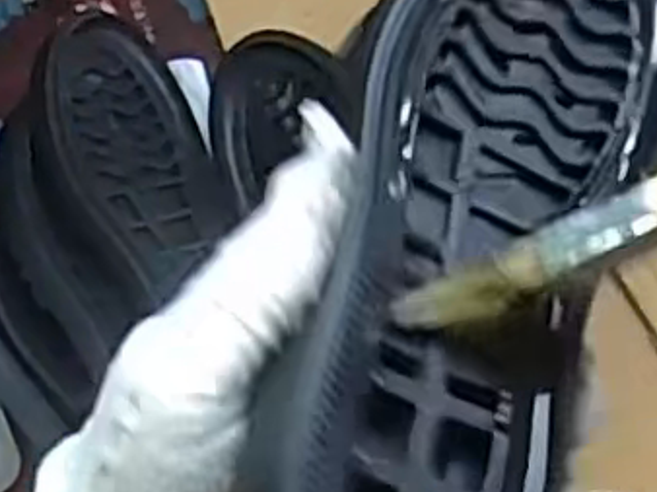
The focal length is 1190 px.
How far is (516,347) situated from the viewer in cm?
26.3

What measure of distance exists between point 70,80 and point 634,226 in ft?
1.161

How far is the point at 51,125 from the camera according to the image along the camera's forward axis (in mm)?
501

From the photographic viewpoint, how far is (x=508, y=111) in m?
0.297

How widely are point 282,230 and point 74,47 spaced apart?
1.040 feet

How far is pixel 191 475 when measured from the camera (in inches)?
9.75

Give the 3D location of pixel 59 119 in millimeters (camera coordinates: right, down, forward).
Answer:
(-112, -52, 503)

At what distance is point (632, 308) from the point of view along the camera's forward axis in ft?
1.781

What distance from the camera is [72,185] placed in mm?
492

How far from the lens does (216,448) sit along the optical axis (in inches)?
9.70

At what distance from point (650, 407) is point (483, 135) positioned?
283mm

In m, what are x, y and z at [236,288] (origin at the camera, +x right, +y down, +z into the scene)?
(-0.019, 0.009, 0.242)

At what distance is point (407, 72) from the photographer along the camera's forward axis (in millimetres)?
272

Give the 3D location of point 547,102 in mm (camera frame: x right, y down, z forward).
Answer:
(55, -36, 305)

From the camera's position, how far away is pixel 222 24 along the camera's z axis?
57.8 centimetres
